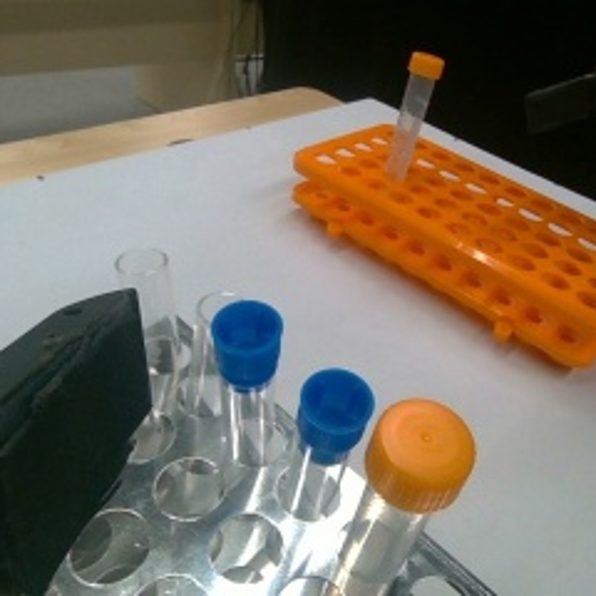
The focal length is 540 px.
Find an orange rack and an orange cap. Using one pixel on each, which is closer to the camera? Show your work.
Orange rack: pixel (507, 252), depth ≈ 33.1 cm
Orange cap: pixel (423, 445), depth ≈ 10.7 cm
Depths: 10.7 < 33.1
Closer: orange cap
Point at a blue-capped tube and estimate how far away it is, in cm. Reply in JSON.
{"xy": [247, 321], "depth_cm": 13.0}
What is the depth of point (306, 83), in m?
1.456
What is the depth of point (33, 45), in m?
1.382
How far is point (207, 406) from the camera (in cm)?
17.1
